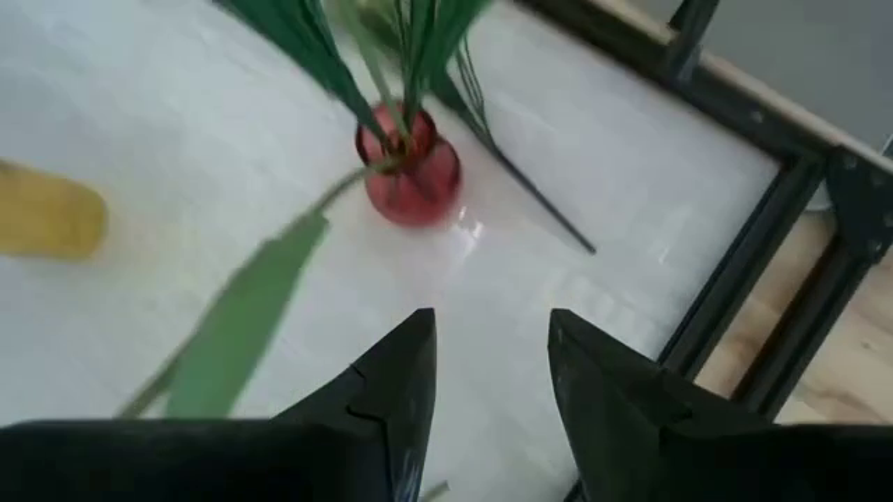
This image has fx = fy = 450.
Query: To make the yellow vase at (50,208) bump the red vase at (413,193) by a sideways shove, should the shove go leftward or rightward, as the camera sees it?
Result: rightward
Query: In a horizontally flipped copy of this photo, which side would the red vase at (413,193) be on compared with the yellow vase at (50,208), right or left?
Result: left
